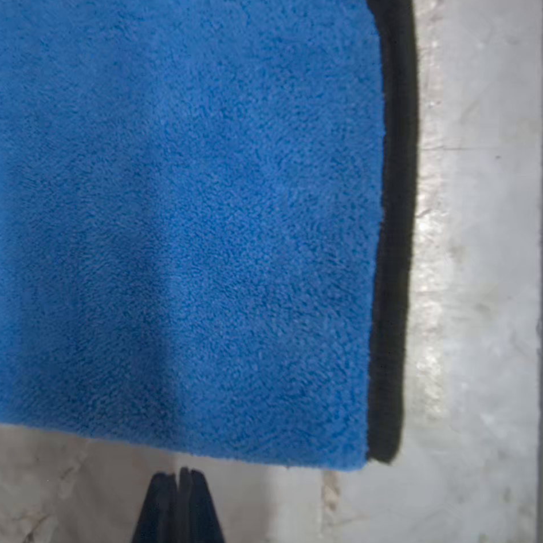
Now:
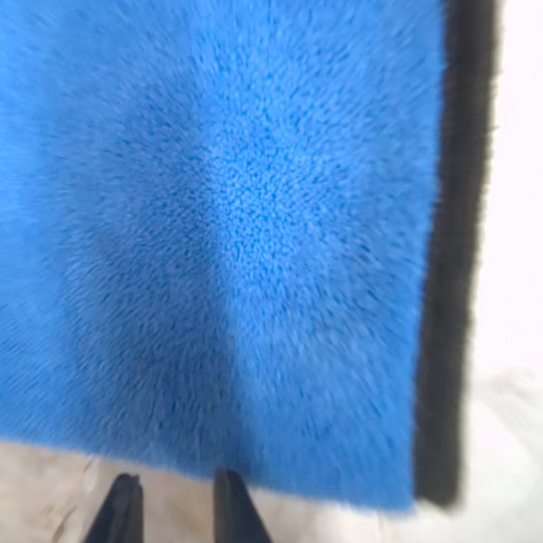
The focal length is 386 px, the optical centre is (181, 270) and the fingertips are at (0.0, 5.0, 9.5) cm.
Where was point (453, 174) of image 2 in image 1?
[392, 204]
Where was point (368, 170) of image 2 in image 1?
[332, 200]
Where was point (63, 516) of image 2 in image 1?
[34, 524]
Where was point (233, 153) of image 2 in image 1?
[230, 180]
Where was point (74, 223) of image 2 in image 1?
[92, 226]
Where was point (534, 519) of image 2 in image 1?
[439, 523]
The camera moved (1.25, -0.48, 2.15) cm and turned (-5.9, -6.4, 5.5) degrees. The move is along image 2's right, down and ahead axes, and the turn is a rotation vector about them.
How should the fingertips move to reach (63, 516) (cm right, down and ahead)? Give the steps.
Same point in image 1: (34, 524)
Lens distortion: small
Without the rotation = (34, 524) rotated by (5.9, 6.4, -5.5) degrees = (109, 473)
Parallax in x = 109 − 63 = 46 px
Pixels from centre = 109 − 181 = -72 px
Depth = (focal length × move right − pixels from centre × move ahead) / parallax = (386 × 1.25 − (-72) × 2.15) / 46 = (482.5 − (-154.8)) / 46 = 637.3 / 46 = 13.9 cm
Right of the camera ≈ -4.2 cm
Down from the camera ≈ 8.3 cm
From the fingertips = (right, down, depth) − fingertips = (-4.2, 8.3, 13.9) − (0.0, 5.0, 9.5) = (-4.2, 3.3, 4.4) cm
Between the fingers? no
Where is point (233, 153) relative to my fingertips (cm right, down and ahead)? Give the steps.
Same point in image 1: (230, 180)
Lens distortion: small
Without the rotation = (230, 180) rotated by (5.9, 6.4, -5.5) degrees = (265, 128)
Parallax in x = 265 − 233 = 32 px
Pixels from centre = 265 − 181 = 84 px
Depth = (focal length × move right − pixels from centre × move ahead) / parallax = (386 × 1.25 − 84 × 2.15) / 32 = (482.5 − 180.6) / 32 = 301.9 / 32 = 9.4 cm
Right of the camera ≈ 1.3 cm
Down from the camera ≈ -2.7 cm
From the fingertips = (right, down, depth) − fingertips = (1.3, -2.7, 9.4) − (0.0, 5.0, 9.5) = (1.3, -7.7, -0.1) cm
Between the fingers? no
